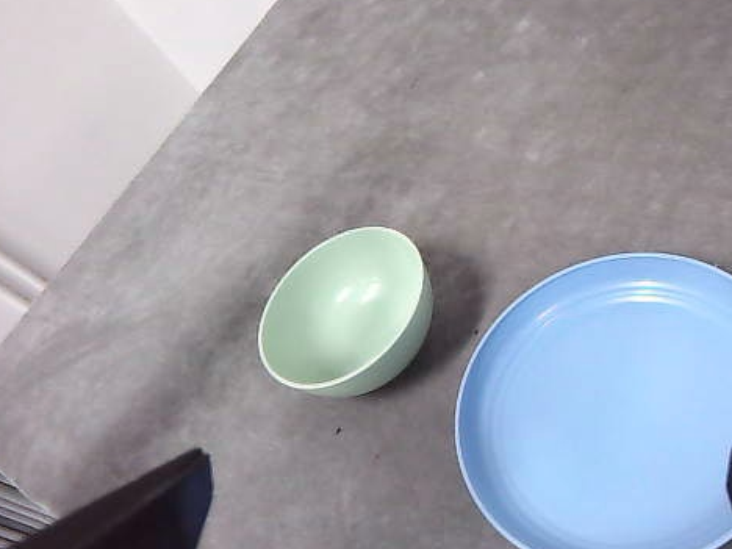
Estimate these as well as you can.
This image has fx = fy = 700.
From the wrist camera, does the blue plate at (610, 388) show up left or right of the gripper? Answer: right
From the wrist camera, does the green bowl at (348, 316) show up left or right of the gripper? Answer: left
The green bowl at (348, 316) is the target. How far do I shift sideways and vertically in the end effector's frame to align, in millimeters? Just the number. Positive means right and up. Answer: [-94, -139]
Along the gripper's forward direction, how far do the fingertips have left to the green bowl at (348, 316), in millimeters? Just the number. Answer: 402
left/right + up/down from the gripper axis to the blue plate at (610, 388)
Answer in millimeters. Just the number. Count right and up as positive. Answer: [86, -133]
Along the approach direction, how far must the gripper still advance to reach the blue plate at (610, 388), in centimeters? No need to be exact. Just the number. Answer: 28
